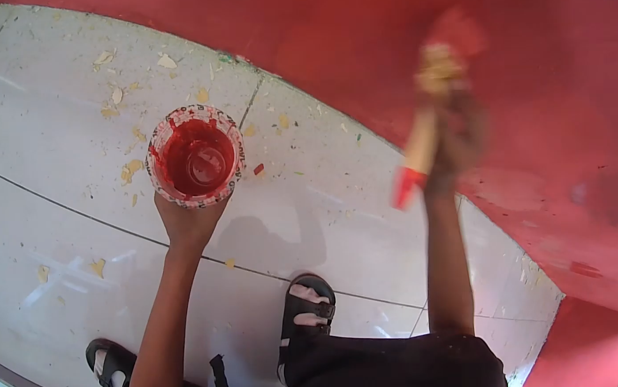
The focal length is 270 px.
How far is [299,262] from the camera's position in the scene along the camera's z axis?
0.76 m

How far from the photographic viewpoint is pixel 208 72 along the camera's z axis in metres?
0.40

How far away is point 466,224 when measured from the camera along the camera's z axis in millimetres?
717

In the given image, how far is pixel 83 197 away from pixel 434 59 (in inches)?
19.56

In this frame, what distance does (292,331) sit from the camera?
43.0 centimetres

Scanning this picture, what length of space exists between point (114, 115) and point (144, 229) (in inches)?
7.51

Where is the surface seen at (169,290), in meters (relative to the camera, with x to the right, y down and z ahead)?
(-0.158, 0.108, 0.267)

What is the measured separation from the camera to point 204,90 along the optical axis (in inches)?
15.56

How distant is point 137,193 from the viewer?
359 mm

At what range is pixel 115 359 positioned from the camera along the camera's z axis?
1.006ft

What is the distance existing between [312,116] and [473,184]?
0.41m

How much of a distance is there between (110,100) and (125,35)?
11.9 centimetres

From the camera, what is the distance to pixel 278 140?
0.46 meters

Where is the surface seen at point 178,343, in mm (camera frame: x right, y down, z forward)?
(-158, 181, 268)

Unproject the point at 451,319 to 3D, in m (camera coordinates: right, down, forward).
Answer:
(0.193, 0.163, 0.300)

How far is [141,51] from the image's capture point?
343 millimetres
